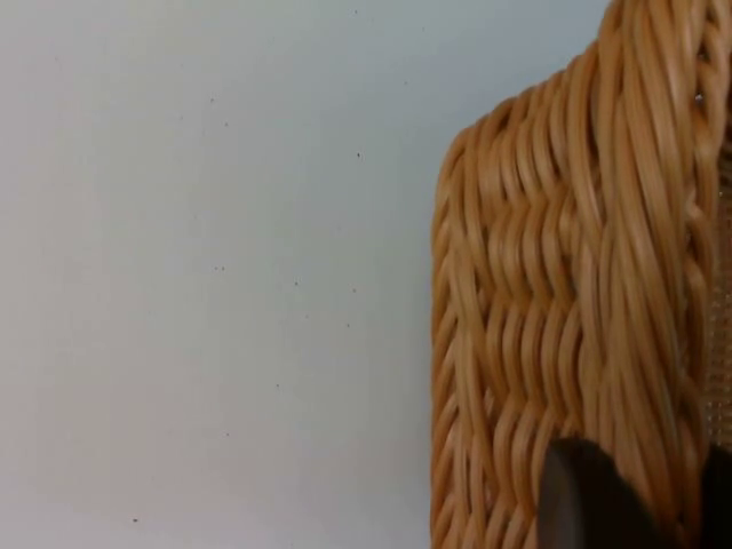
- Say which is more distant from the camera: the spot at pixel (653, 525) or the spot at pixel (269, 420).
- the spot at pixel (269, 420)
- am i right that the spot at pixel (292, 378) is further from camera than the spot at pixel (114, 303)
- yes
- Looking at this photo, what's the depth of the spot at pixel (345, 405)?
- approx. 291 mm
- Checking: how far is the spot at pixel (220, 224) from my camera right now?
- approx. 265 mm
- Distance, the spot at pixel (345, 405) to the spot at pixel (292, 378)?
- approx. 28 mm
- Where along the depth axis is the spot at pixel (260, 370), counting from the camera?
- approx. 270 mm
